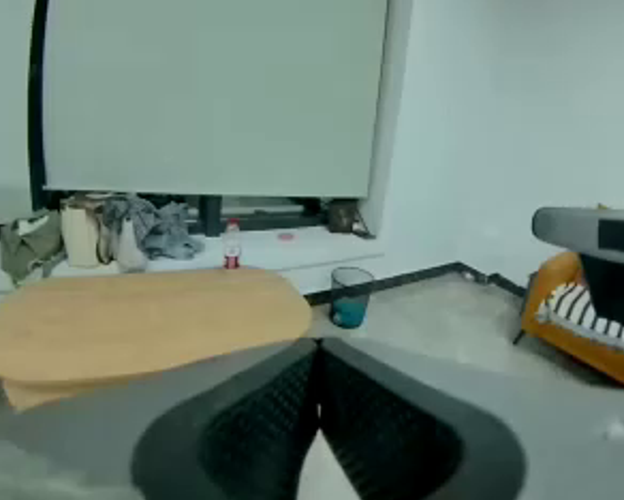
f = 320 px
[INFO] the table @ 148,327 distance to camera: 0.9 m.
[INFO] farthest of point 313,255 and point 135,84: Point 313,255.
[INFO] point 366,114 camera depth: 1.7 m.
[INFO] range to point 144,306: 1.0 m.
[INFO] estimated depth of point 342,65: 1.5 m.
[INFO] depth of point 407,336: 1.7 m.
